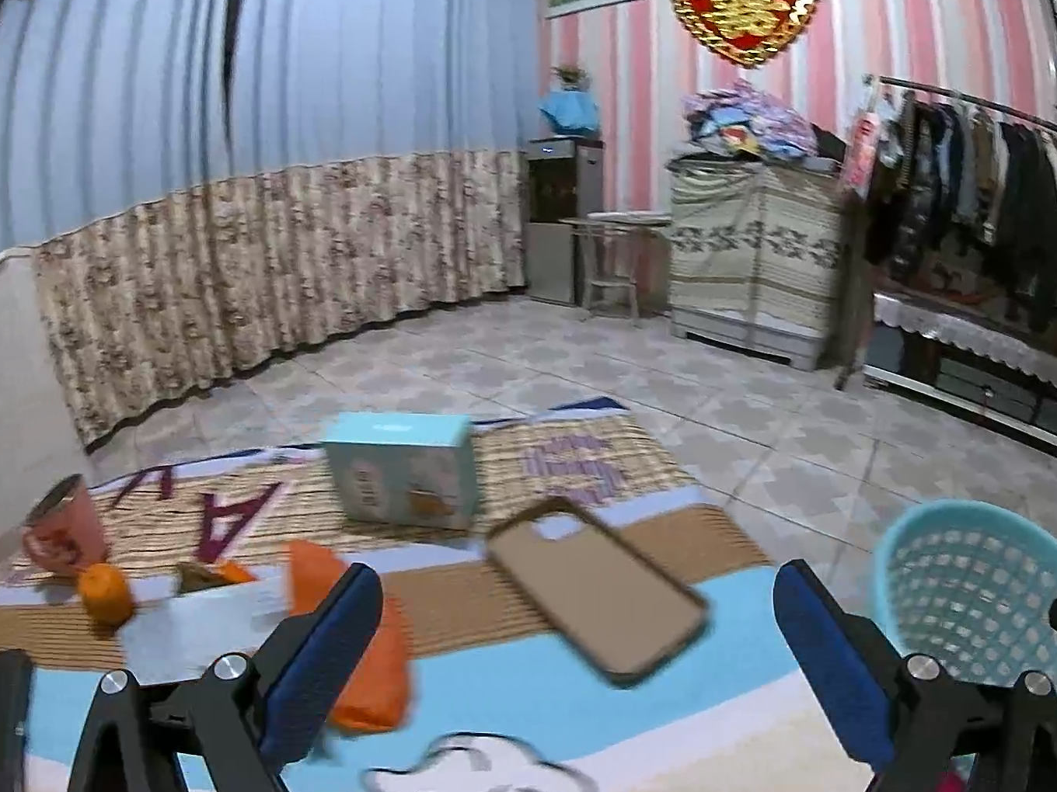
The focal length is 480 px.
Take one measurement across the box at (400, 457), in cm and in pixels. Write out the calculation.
Real size ≈ 8.2 cm
Opposite edges: (400, 413), (400, 526)
Size in the image = 526 - 413 = 113 px
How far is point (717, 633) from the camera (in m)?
0.24
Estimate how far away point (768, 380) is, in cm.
180.7
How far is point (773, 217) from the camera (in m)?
1.71
